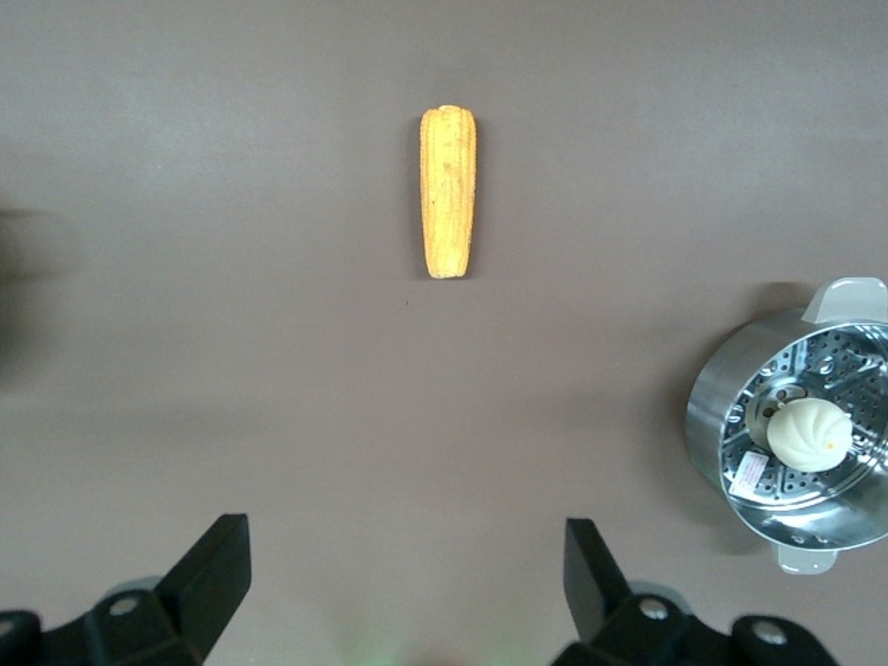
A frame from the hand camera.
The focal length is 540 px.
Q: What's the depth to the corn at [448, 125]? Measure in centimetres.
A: 47.2 cm
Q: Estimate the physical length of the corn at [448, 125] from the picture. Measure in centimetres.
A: 15.2 cm
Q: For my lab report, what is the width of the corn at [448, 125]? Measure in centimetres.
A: 4.8 cm
